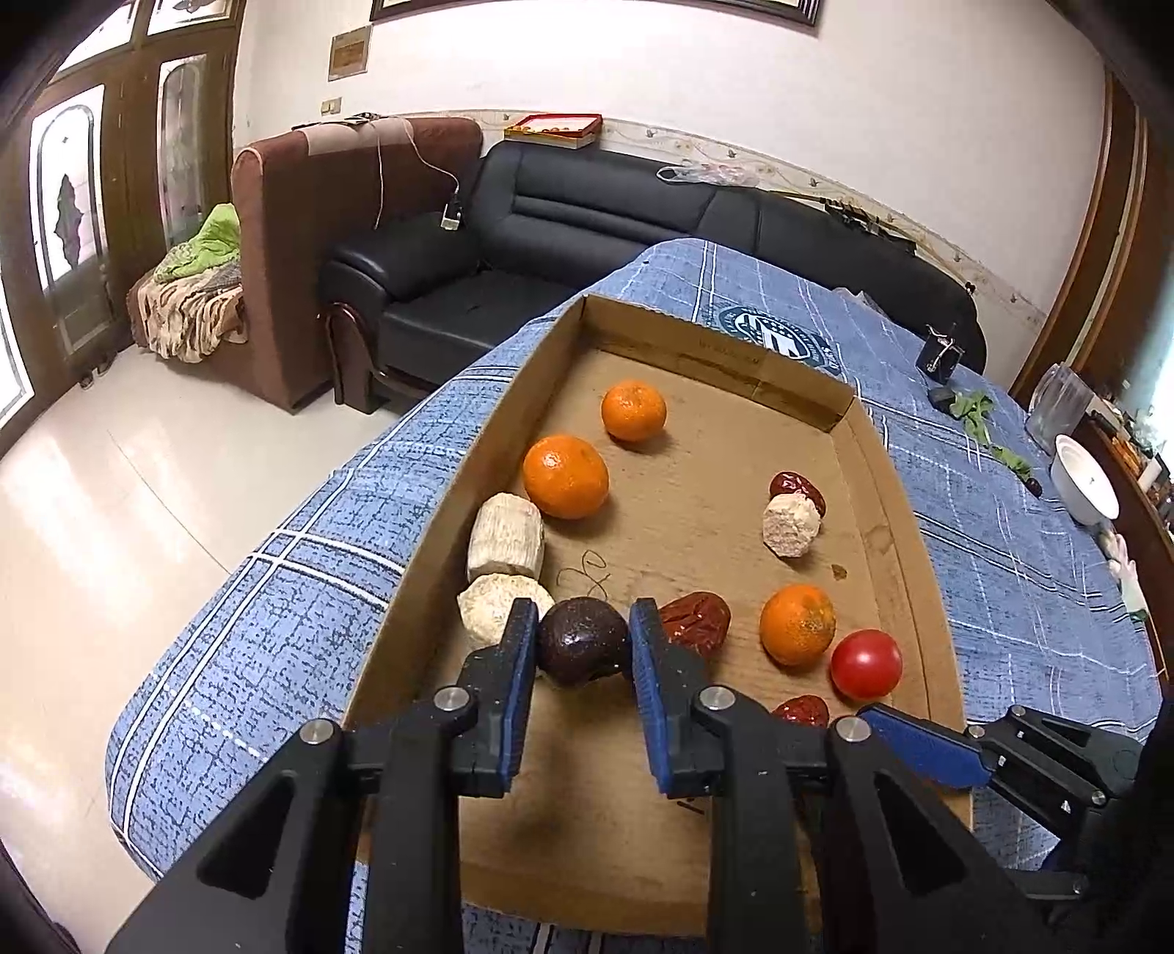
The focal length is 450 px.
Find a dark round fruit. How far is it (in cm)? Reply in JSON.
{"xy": [585, 643], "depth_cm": 10.8}
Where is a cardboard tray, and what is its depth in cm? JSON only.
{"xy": [585, 846], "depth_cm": 10.4}
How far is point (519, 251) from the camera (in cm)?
130.1
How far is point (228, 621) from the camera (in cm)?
12.4
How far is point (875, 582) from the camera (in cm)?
19.6
